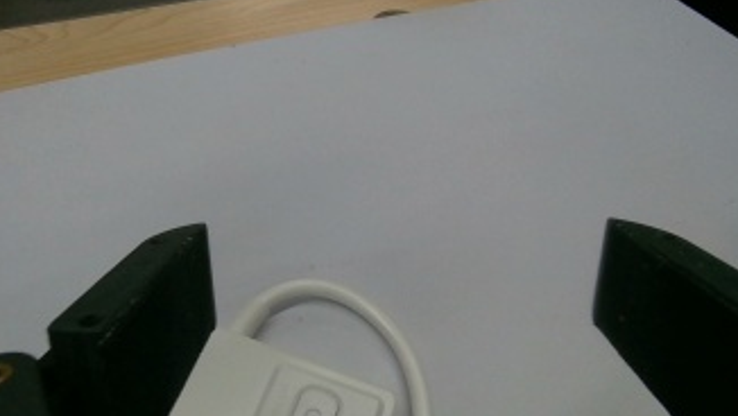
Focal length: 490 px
<question>In terms of depth, which comes first from the camera: the spot at pixel [716, 120] or the spot at pixel [329, 313]?</question>
<answer>The spot at pixel [329, 313].</answer>
<question>Is the spot at pixel [148, 200] located more distant from the camera compared to the spot at pixel [637, 41]?</question>
<answer>No.</answer>
<question>How far off is the spot at pixel [585, 82] from whoever took this picture? Measure in mm. No need to be exact.</question>
<answer>347 millimetres.</answer>
